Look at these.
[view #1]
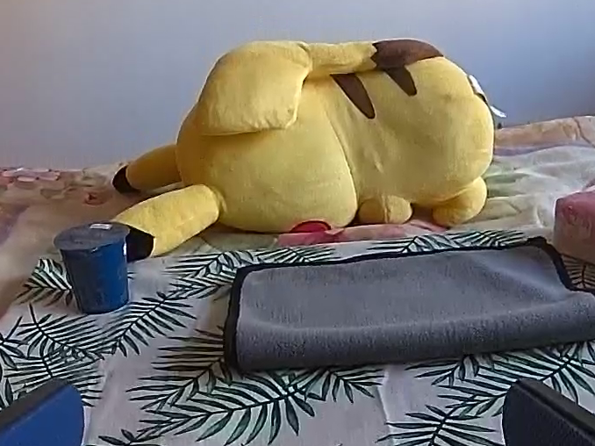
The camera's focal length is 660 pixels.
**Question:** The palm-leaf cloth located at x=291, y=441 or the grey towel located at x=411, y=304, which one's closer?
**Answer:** The palm-leaf cloth.

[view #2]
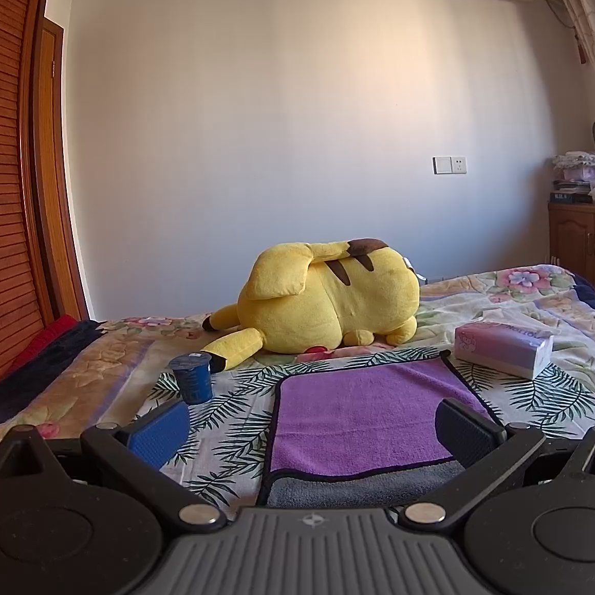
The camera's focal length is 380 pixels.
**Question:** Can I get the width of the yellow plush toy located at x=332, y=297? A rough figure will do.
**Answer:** 225 mm.

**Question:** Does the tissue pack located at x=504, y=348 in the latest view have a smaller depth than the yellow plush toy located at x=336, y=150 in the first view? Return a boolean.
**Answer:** True

